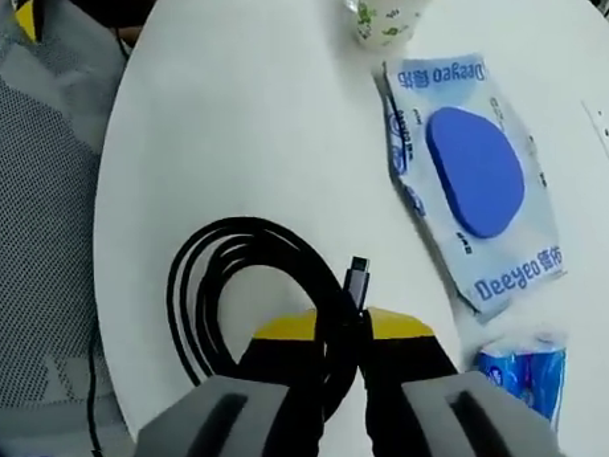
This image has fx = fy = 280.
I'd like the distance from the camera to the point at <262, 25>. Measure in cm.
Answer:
25
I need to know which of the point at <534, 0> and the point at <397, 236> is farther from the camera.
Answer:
point at <534, 0>
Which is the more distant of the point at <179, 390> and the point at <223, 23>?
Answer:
point at <223, 23>
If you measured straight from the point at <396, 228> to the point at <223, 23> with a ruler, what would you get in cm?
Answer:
30
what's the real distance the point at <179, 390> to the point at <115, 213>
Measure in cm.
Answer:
15
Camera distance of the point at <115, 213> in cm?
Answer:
20
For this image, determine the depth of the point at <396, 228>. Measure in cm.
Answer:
19
